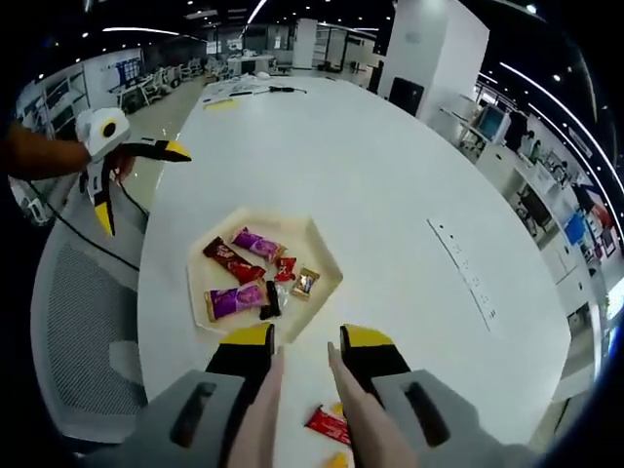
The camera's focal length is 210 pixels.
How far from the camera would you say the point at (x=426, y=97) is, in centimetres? 184.9 centimetres.
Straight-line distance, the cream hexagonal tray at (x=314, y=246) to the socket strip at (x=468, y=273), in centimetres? 32.5 centimetres.
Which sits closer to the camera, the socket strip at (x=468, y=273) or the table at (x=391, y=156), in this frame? The socket strip.
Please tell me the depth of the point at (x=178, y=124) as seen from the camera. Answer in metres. 2.495 metres.
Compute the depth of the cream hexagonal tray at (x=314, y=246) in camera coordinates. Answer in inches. 12.2 inches.
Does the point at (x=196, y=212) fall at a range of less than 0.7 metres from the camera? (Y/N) Y.
